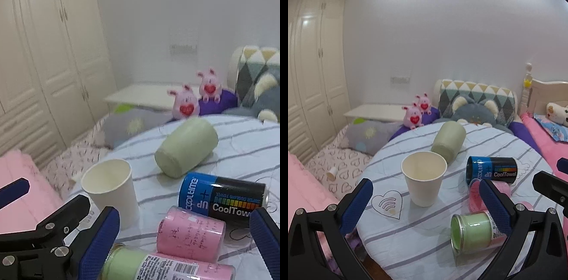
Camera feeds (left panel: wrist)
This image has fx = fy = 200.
Operator: How far are point (142, 264) and the pink can near (190, 232) from each other? Report lengths in millimetres. Return JSON.
Robot: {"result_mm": 61}
Operator: How far are point (136, 190) and point (101, 194) from each other? Report lengths in millimetres. Return JSON.
Robot: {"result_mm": 119}
Operator: How far are point (53, 211) and point (186, 266) from each other? Report lengths in millimetres. Return JSON.
Robot: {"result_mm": 684}
Operator: How far are point (206, 267) and point (119, 38) from each other? Report lengths in millimetres. Return JSON.
Robot: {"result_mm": 1997}
Operator: So how far away from us is the pink can near (190, 232) in this picture? Report lengths in millimetres. Return JSON.
Robot: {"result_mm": 193}
Operator: Could you estimate how far point (53, 211) is from the camera? Report lengths in millimetres. Return JSON.
Robot: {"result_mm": 706}
Operator: quick q: point (136, 190) farther from cam than point (186, 266)? Return JSON.
Robot: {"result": true}
Operator: Say the depth of point (206, 267). Report lengths in millimetres. Return JSON.
Robot: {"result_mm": 151}
